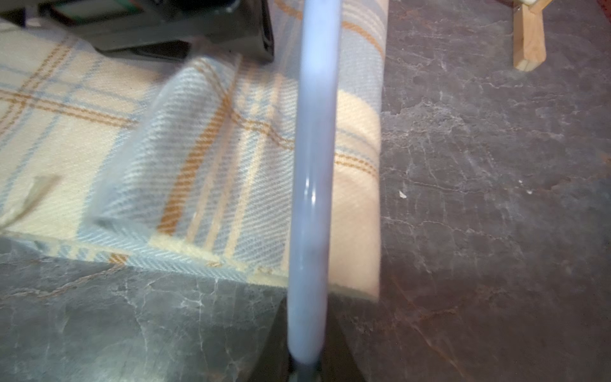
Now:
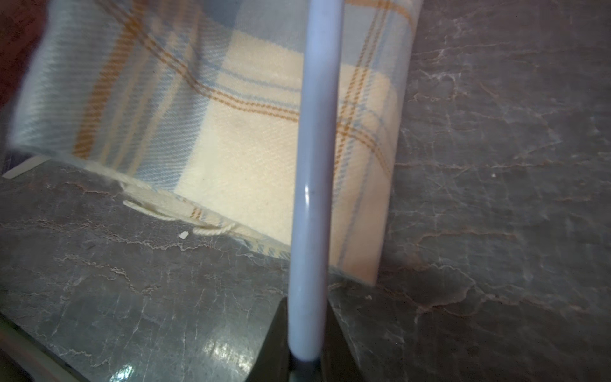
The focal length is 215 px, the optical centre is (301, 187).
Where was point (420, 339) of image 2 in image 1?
[219, 297]
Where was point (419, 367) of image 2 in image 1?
[216, 326]
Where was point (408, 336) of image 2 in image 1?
[207, 297]
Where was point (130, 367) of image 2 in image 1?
out of view
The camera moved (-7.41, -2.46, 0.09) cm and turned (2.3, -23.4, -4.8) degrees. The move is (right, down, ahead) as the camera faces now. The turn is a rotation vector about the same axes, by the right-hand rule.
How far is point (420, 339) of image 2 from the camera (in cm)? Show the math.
In image 1: (219, 297)
Lens distortion: small, but non-square pixels can throw off triangulation
Estimated depth ≈ 13.4 cm
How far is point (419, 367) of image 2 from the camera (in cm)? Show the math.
In image 1: (216, 326)
Lens distortion: small, but non-square pixels can throw off triangulation
Estimated depth ≈ 12.9 cm
